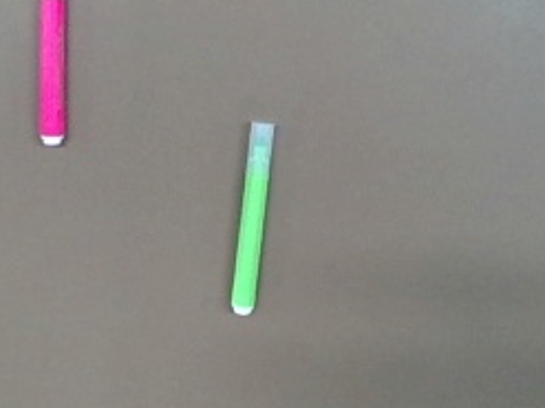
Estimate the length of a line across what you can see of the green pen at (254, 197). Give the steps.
Physical span ≈ 13.4 cm
Edges: (242, 314), (263, 121)
Span in the image = sqrt((263 - 242)^2 + (314 - 121)^2) = 194 px
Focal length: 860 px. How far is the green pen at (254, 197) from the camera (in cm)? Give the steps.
Depth = focal length * physical span / span in the image = 860 * 13.4 / 194 = 59.4 cm
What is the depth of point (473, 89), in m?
0.581
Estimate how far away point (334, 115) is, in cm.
58.1
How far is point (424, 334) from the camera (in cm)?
59.7
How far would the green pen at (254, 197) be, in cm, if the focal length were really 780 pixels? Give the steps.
Depth = focal length * physical span / span in the image = 780 * 13.4 / 194 = 53.9 cm
